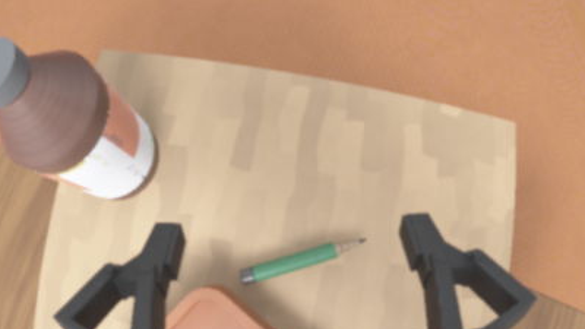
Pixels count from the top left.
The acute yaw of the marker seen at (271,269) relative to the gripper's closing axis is 15°.
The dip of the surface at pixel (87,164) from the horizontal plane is 90°.
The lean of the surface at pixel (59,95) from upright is 34°.
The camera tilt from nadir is 14°.
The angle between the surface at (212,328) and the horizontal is 0°.
